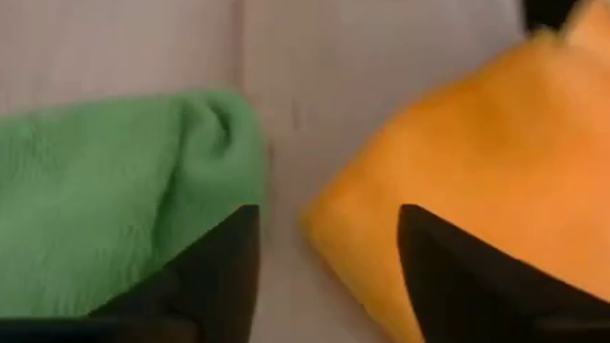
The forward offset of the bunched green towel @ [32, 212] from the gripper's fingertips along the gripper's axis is 0.012 m.
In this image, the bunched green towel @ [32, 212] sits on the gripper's left.
